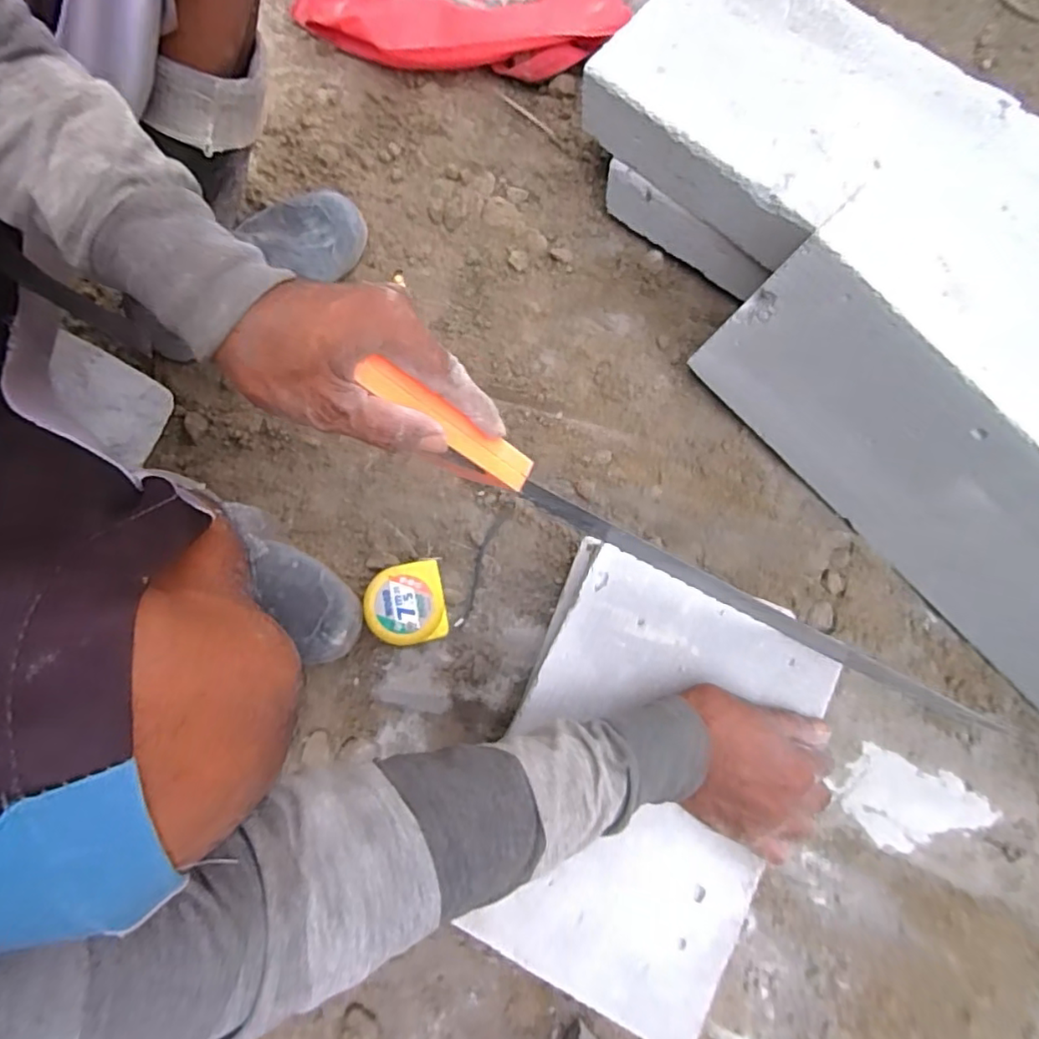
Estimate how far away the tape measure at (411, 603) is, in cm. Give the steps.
Edges: (362, 612), (445, 598)
Physical span ≈ 7.9 cm
Span in the image = √((445 − 362)² + (612 − 598)²) = 84 px
Focal length ≈ 590 px
Depth = focal length × physical span ÷ span in the image = 590 × 7.9 ÷ 84 = 55.5 cm
